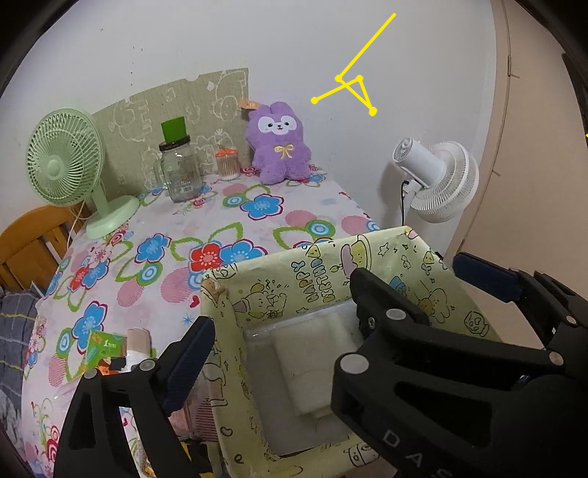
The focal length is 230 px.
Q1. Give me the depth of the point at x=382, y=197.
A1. I'd say 80.2 cm.

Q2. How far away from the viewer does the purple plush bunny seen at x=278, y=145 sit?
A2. Close to 45.1 cm.

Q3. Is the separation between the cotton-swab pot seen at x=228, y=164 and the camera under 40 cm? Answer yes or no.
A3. No.

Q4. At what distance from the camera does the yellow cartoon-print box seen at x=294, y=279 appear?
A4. Roughly 18.6 cm.

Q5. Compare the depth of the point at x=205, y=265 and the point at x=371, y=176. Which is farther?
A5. The point at x=371, y=176 is further.

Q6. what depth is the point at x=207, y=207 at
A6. Looks like 42.5 cm.

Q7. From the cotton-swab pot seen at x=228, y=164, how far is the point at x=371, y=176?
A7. It's about 48.7 cm.

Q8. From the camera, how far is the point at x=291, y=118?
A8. 46.6 cm.

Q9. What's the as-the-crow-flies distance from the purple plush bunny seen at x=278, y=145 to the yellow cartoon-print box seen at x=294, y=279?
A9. Looks like 37.3 cm.

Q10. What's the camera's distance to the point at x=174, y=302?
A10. I'd say 25.8 cm.

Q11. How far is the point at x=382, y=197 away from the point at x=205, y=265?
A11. Looks like 71.8 cm.

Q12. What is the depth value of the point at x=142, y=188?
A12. About 51.3 cm.

